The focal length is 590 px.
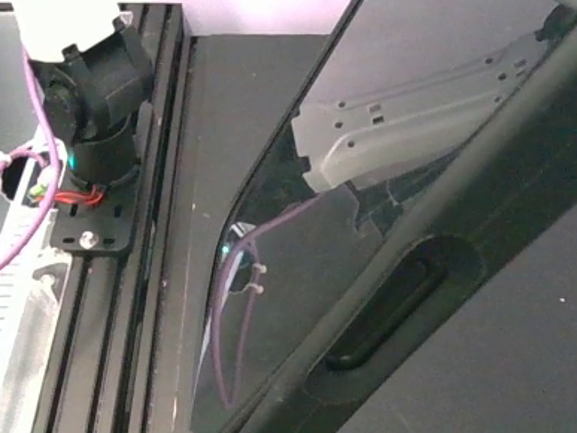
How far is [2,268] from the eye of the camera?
45.0cm

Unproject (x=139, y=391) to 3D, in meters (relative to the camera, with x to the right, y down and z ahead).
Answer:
(-0.111, 0.130, 0.416)

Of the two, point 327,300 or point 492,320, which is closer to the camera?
point 327,300

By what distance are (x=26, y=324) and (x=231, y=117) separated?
0.998ft

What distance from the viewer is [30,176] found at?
552 millimetres

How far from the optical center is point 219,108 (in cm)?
64.1

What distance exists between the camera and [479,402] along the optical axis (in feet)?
1.404

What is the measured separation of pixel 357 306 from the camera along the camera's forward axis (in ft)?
0.229

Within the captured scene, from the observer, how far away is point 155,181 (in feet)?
1.838

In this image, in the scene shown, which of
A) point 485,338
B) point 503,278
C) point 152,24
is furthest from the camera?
point 152,24

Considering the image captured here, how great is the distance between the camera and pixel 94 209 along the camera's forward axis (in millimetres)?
516

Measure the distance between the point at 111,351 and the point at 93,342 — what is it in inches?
0.67

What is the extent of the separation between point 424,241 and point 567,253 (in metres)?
0.516

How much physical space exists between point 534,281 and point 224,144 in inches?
12.44

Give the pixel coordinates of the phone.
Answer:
(361,105)

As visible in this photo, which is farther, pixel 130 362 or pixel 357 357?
pixel 130 362

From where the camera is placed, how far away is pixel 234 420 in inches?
3.26

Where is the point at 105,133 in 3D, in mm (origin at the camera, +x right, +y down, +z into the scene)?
(-152, -68, 481)
